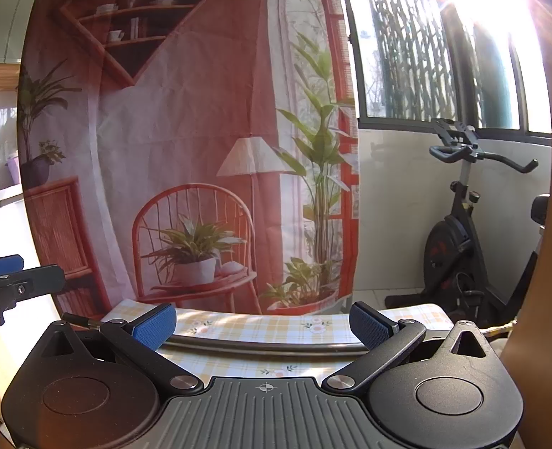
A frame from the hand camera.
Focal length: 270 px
Tell me by how much the spot at pixel x=383, y=172 is farther from the camera than the spot at pixel x=241, y=103. Report lengths in cm. Reply in plain English.
60.5 centimeters more distance.
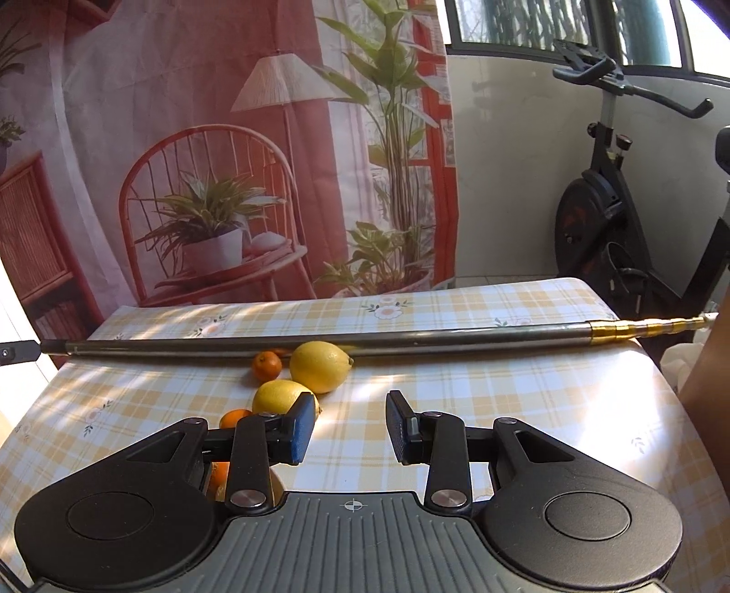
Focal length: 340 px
Tell me by how much the spot at pixel x=521, y=235 is farther from the camera than the spot at pixel x=103, y=108. Report lengths in cm. Reply in plain English.
84.7 centimeters more distance.
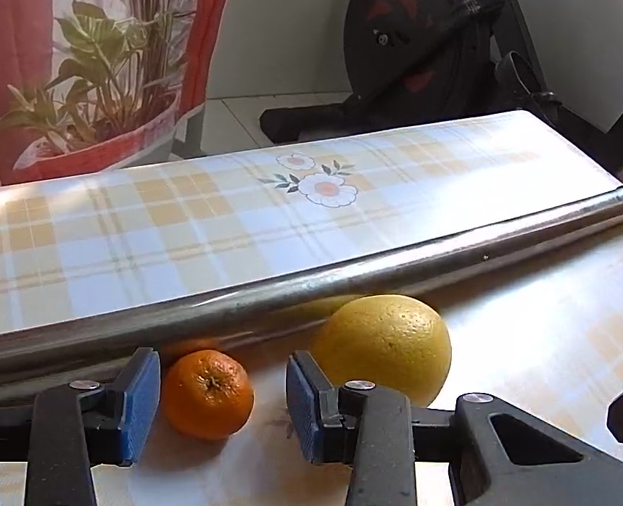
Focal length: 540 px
Tell me by how much the spot at pixel x=72, y=97 is farther from the camera than the spot at pixel x=307, y=377. Report lengths in cm. Reply in plain English.
52.5 centimeters more distance.
